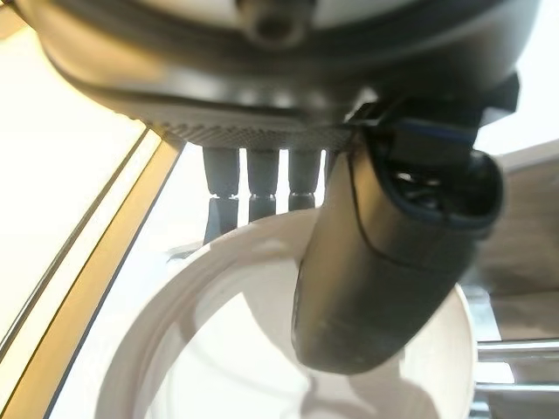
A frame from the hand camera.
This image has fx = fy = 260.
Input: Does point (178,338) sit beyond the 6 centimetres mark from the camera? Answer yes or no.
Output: yes
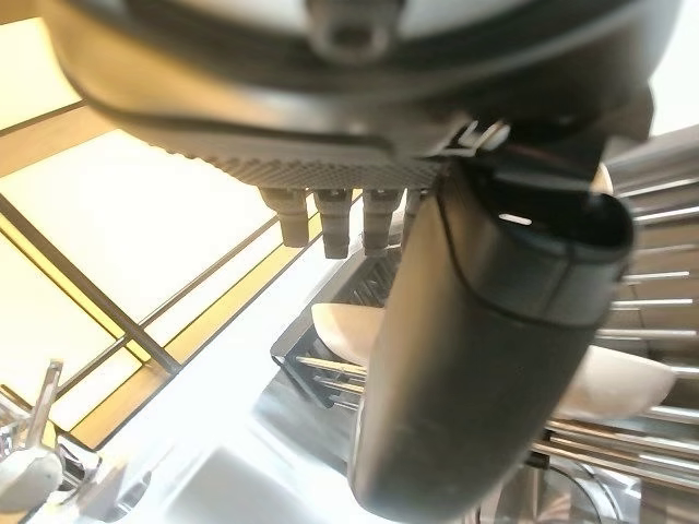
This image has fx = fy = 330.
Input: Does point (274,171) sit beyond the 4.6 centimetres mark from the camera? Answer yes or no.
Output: yes
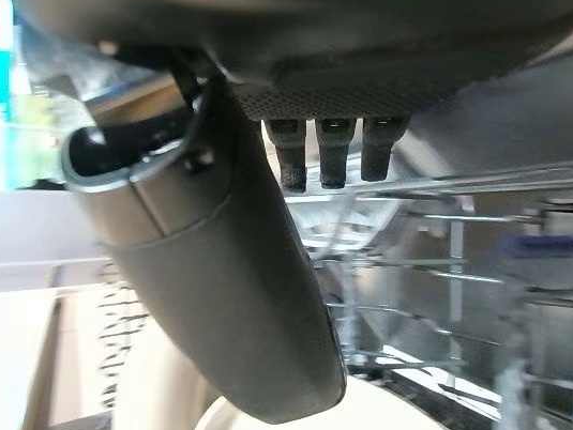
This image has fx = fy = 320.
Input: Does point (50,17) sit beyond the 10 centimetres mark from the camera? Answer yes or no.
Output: no
